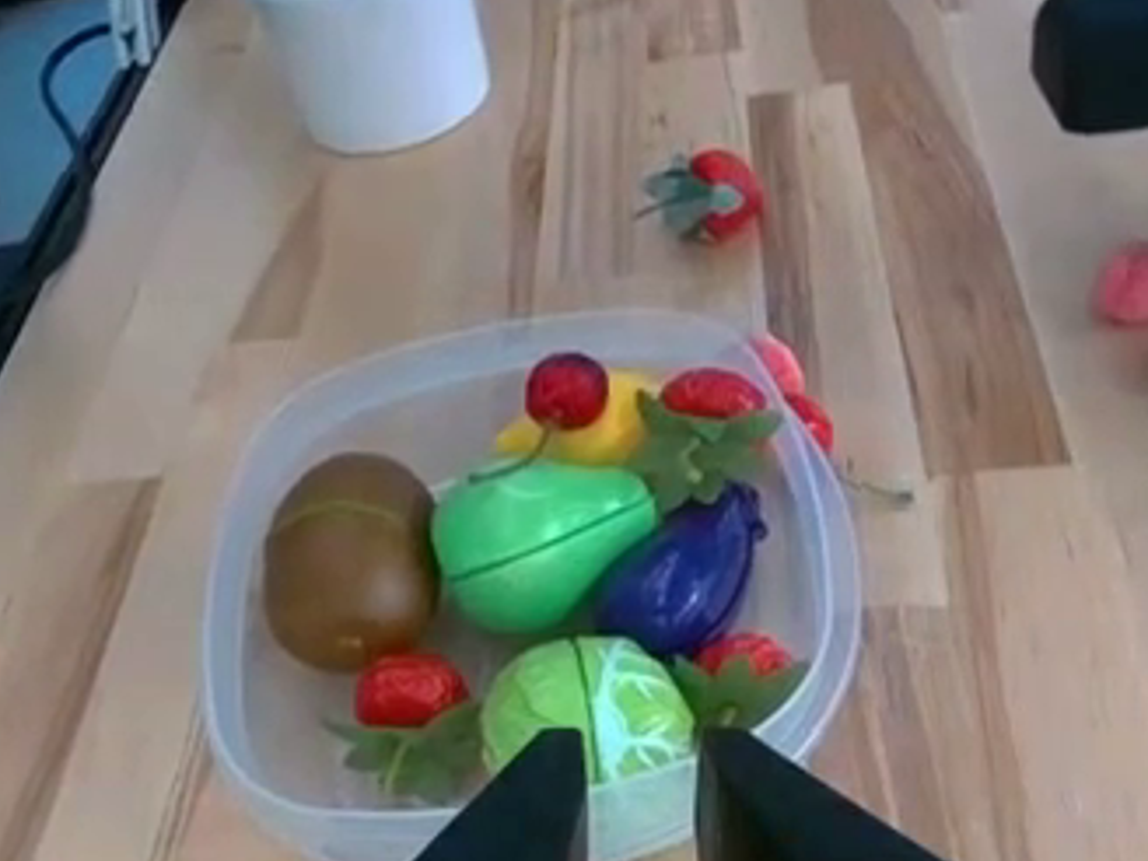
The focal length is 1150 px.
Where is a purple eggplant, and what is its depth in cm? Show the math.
Pixel: (670, 596)
Edges: (655, 537), (729, 621)
Apparent size = √((729 - 655)² + (621 - 537)²) = 112 px
Physical size ≈ 2.8 cm
Depth = focal length × physical size / apparent size = 1150 × 2.8 / 112 = 28.8 cm
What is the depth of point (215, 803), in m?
0.33
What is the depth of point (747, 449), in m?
0.31
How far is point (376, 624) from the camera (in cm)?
30.3
